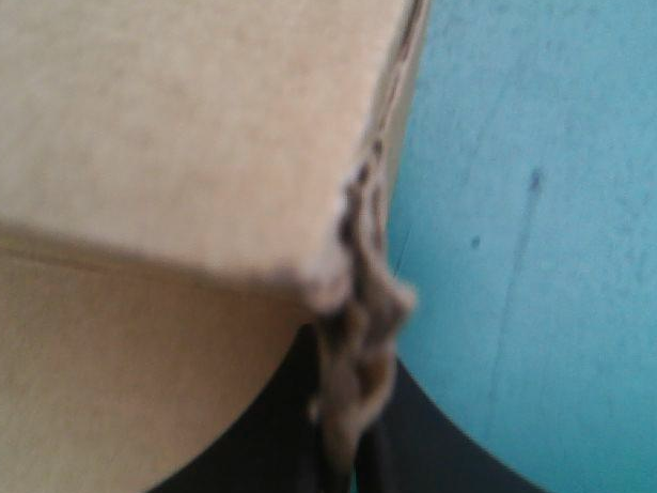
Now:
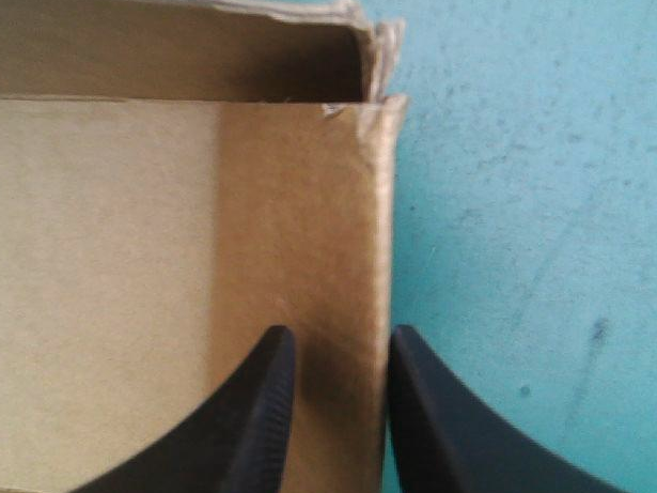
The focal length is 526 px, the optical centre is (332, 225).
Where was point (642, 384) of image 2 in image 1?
[576, 224]
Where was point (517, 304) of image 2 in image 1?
[463, 163]
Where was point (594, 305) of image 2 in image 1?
[529, 157]
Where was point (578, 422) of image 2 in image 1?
[524, 264]
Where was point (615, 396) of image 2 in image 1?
[554, 237]
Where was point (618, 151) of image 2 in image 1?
[538, 17]
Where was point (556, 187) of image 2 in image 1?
[488, 54]
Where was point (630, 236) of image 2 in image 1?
[555, 92]
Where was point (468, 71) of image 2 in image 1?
out of view
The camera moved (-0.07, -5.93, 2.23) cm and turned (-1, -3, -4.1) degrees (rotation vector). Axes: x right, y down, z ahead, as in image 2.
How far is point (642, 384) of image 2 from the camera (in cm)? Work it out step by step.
In image 1: (576, 224)
Lens distortion: small
With the camera's turn undone = (576, 224) rotated by (1, 3, 4.1) degrees = (610, 234)
Parallax in y = 234 - 384 = -150 px
Pixels from centre = 234 - 225 = 9 px
Depth = (focal length × move down - pixels from centre × move ahead) / parallax = (526 × (-5.93) - 9 × 2.23) / (-150) = (-3119.18 - 20.07) / (-150) = -3139.25 / (-150) = 20.9 cm
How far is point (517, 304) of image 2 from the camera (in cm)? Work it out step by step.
In image 1: (463, 163)
Lens distortion: small
With the camera's turn undone = (463, 163) rotated by (1, 3, 4.1) degrees = (497, 163)
Parallax in y = 163 - 304 = -141 px
Pixels from centre = 163 - 225 = -62 px
Depth = (focal length × move down - pixels from centre × move ahead) / parallax = (526 × (-5.93) - (-62) × 2.23) / (-141) = (-3119.18 - (-138.26)) / (-141) = -2980.92 / (-141) = 21.1 cm
